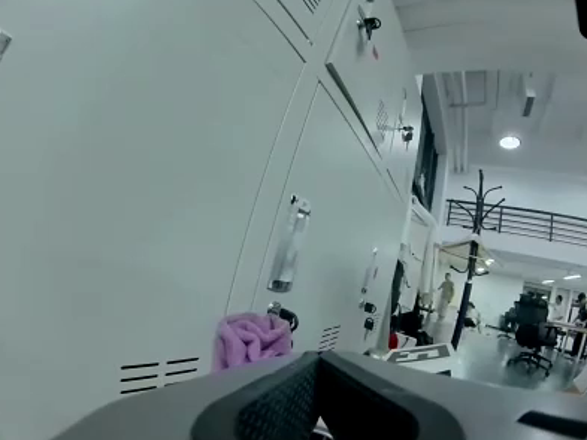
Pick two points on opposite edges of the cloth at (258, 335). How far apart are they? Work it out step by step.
True size ≈ 7.3 cm
Edges: (213, 345), (291, 328)
Size in the image = sqrt((291 - 213)^2 + (345 - 328)^2) = 80 px
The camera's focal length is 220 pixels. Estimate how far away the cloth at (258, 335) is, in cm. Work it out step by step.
Distance = focal length * true size / size in the image = 220 * 7.3 / 80 = 20.1 cm
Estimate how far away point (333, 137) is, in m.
0.29
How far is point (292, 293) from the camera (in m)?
0.27
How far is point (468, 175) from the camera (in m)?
5.46
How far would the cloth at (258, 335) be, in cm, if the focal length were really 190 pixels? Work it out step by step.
Distance = focal length * true size / size in the image = 190 * 7.3 / 80 = 17.3 cm
